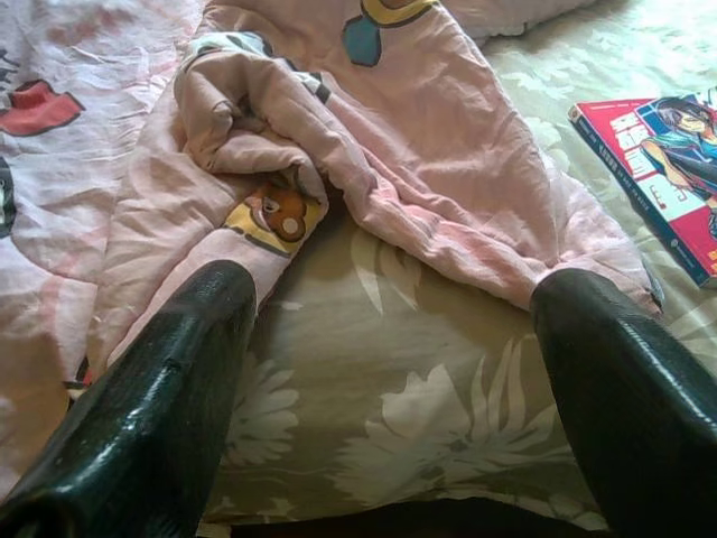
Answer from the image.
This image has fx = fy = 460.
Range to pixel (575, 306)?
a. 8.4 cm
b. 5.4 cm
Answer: a
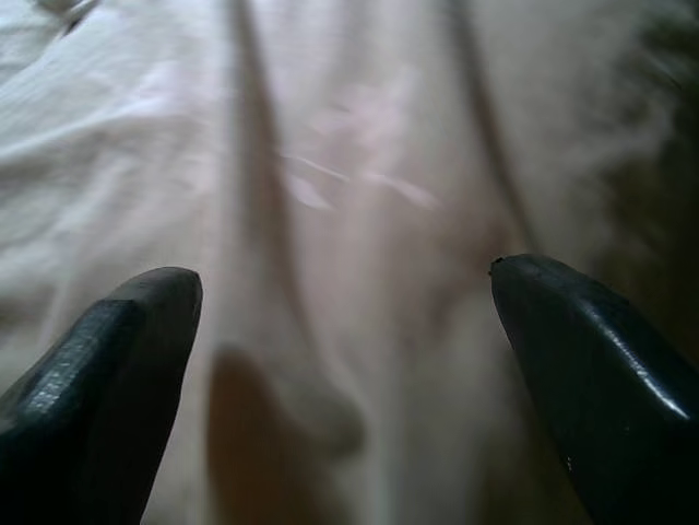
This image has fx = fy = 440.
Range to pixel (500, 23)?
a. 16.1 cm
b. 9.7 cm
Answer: a
